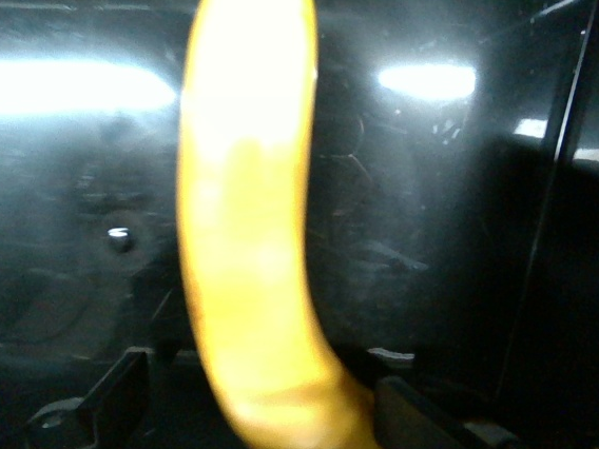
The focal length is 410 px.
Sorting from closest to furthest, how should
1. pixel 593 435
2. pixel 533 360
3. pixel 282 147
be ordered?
pixel 282 147, pixel 593 435, pixel 533 360

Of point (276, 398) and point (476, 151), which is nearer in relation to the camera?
point (276, 398)

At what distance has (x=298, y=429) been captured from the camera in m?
0.119

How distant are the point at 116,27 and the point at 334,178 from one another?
8.8 centimetres

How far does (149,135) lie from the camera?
0.138 m

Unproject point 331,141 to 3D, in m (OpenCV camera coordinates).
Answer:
(0.011, -0.028, 0.139)

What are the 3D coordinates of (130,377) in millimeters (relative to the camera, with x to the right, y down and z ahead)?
(-56, 51, 135)

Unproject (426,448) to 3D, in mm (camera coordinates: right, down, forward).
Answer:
(28, 49, 90)

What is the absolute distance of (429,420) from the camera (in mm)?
110

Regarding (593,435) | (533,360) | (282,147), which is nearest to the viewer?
(282,147)

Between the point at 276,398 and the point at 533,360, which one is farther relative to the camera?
the point at 533,360

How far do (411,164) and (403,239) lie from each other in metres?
0.026

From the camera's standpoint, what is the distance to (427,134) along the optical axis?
13.9cm

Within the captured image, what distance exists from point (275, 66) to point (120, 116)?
6.5 centimetres

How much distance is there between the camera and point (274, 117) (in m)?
0.104

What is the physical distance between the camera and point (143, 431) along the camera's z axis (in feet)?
0.520

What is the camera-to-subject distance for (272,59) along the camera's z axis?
102mm

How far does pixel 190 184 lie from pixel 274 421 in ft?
0.234

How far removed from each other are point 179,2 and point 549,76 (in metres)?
0.124

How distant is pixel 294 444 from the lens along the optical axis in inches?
4.71

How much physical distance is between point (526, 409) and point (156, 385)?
0.141m

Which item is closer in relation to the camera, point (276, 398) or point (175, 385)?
point (276, 398)

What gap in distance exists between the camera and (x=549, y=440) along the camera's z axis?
97 millimetres
